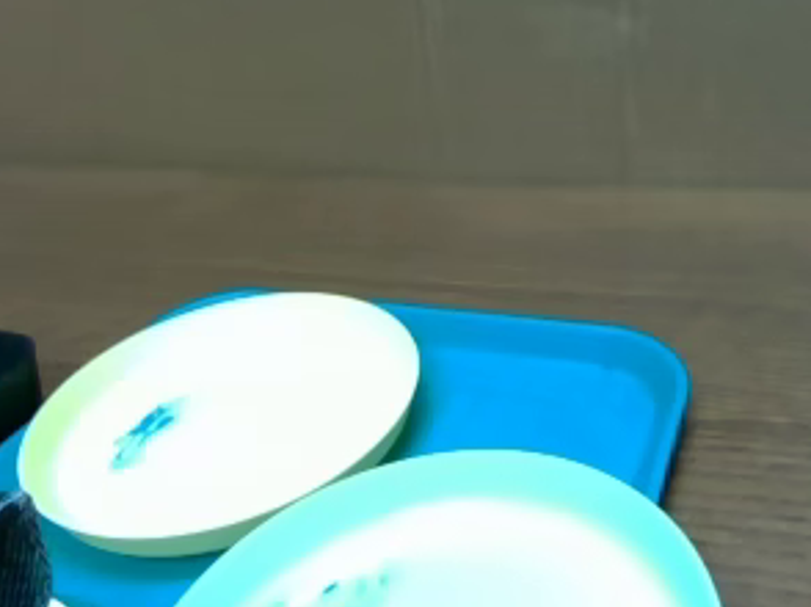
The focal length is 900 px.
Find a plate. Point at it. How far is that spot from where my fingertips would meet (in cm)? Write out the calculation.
Where the fingertips would meet: pixel (467, 540), depth ≈ 9.5 cm
Plate: pixel (473, 583), depth ≈ 31.6 cm
Ahead = object depth - fingertip depth = 31.6 - 9.5 = 22.1 cm
Right of the fingertips ≈ 0.2 cm
Down from the fingertips ≈ 9.7 cm
Straight-line distance = √(ahead² + right² + down²) = √(22.1² + 0.2² + 9.7²) = 24.1 cm
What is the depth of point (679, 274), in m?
0.51
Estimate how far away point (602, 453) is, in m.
0.38
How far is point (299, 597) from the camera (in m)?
0.32
